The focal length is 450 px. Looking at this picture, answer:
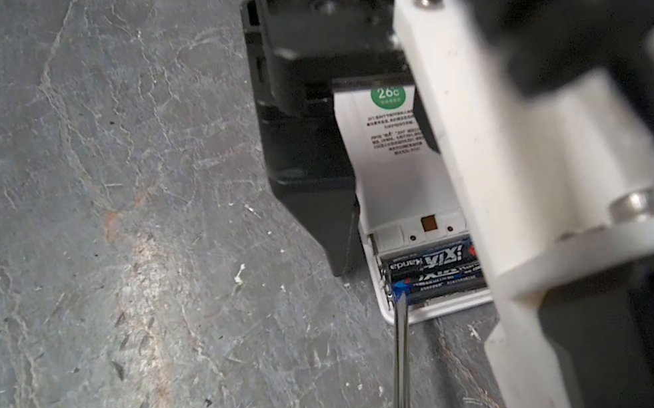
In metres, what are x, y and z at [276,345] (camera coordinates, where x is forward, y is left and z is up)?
(0.175, 0.019, -0.052)

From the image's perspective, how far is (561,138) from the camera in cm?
7.5

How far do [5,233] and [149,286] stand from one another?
0.06 m

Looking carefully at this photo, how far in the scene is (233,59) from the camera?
0.24 m

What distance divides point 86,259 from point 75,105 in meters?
0.07

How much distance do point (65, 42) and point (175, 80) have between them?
5.7 centimetres

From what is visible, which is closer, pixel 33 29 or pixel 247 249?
pixel 247 249

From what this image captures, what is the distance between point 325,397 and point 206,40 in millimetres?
176

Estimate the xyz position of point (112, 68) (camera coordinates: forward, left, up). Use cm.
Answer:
(24.2, 9.8, 5.8)

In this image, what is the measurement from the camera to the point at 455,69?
85 millimetres

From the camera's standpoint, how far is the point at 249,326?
0.588ft

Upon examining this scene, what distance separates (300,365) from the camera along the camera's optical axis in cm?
17.0

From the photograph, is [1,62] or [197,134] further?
[1,62]

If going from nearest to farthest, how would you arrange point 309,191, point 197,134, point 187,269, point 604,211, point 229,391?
point 604,211 < point 309,191 < point 229,391 < point 187,269 < point 197,134

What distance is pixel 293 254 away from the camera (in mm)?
192

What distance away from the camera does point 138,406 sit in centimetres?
16.8

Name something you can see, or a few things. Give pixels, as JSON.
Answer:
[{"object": "screwdriver", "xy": [400, 375]}]

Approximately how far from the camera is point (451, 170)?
0.08 meters
